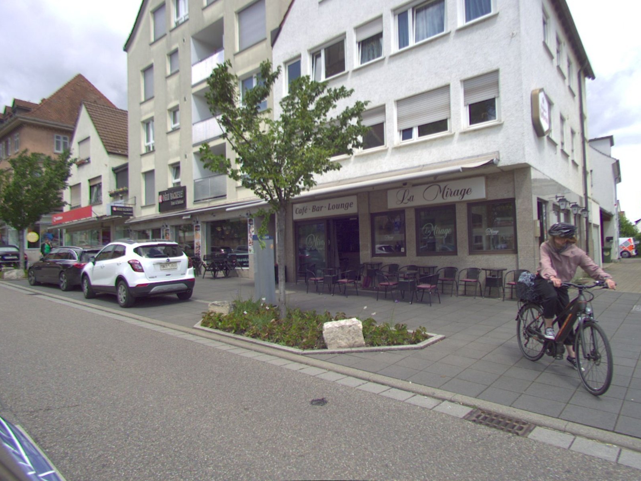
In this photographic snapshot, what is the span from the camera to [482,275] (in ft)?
33.8

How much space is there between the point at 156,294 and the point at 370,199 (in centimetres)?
678

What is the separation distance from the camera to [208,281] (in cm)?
1501

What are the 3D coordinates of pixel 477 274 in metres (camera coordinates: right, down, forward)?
(4.12, 0.86, 10.39)

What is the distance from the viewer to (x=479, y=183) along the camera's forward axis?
10.3 meters

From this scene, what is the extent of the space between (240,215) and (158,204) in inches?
254

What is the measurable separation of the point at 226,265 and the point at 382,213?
7.38 m

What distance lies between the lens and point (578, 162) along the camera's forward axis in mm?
14705

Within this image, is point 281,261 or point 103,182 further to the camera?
point 103,182

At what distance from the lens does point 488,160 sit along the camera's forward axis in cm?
953

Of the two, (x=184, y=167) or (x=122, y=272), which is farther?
(x=184, y=167)

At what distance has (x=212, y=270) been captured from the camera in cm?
1794

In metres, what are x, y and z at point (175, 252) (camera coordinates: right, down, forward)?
(-3.66, 0.30, 10.25)

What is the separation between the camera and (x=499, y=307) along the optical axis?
8486 millimetres

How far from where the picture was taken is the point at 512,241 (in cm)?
1027

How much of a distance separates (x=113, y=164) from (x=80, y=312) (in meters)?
18.4

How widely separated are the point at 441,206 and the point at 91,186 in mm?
24375

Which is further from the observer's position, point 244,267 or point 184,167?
point 184,167

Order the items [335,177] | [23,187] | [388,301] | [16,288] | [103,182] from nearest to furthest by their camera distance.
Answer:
[388,301] → [335,177] → [16,288] → [23,187] → [103,182]

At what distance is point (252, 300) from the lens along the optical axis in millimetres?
10252

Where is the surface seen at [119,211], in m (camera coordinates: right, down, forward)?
(-10.66, -1.49, 21.51)

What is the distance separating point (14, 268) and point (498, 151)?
22.4 m

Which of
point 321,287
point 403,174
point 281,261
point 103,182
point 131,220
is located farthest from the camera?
point 103,182
